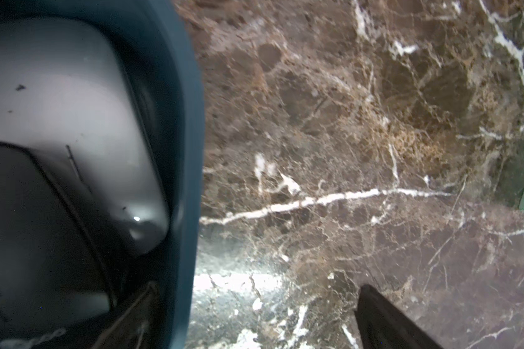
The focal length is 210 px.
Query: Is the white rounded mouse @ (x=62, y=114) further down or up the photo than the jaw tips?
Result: up
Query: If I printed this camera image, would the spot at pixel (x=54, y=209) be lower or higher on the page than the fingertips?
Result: higher
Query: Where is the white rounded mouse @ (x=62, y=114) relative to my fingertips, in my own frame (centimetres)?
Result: 8.5 cm to the left; 7.0 cm up; 3.1 cm forward
